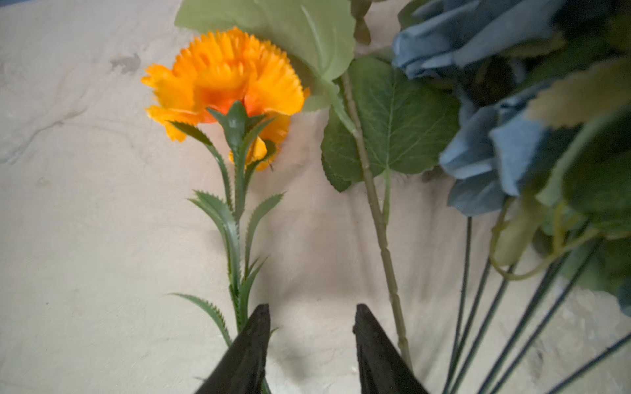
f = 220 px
farther item, point <90, 48> vs point <339, 365>:
point <90, 48>
camera range to point <544, 217> (m):
0.086
3D dist point <474, 340> to point <544, 217> (m):
0.080
